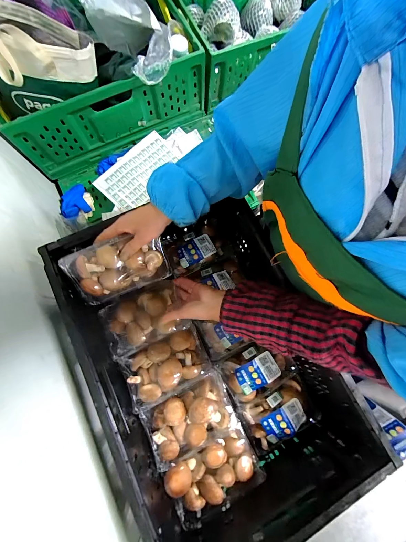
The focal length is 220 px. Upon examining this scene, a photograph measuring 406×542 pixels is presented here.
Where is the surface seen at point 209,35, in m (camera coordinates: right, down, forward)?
(0.026, -0.912, 0.855)

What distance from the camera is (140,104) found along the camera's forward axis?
2.293 feet

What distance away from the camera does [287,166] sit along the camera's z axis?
23.5 cm

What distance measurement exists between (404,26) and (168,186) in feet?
0.941

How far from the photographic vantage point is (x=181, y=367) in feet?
1.485

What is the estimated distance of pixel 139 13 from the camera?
28.44 inches

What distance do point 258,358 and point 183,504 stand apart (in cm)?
29.9

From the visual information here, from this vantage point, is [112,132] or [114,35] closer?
[112,132]

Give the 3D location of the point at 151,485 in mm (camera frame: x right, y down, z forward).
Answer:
(-88, 368, 377)

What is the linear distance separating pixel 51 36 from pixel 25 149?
0.998 feet

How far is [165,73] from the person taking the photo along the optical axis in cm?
62.5

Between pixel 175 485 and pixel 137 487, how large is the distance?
0.343 feet

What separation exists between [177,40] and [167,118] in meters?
0.199

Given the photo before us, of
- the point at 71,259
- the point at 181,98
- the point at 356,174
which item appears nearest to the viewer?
the point at 356,174

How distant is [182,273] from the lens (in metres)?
0.592

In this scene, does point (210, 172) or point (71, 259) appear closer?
point (210, 172)

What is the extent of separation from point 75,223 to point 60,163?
0.728 ft

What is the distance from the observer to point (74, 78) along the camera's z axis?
58.3cm

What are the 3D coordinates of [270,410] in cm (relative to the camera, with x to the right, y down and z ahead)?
(15.1, 31.1, 49.0)

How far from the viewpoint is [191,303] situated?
43.5cm

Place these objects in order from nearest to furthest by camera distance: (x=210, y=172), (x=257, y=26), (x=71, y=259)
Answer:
(x=210, y=172) < (x=71, y=259) < (x=257, y=26)

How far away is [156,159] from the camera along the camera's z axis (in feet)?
2.506

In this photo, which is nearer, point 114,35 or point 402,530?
point 402,530
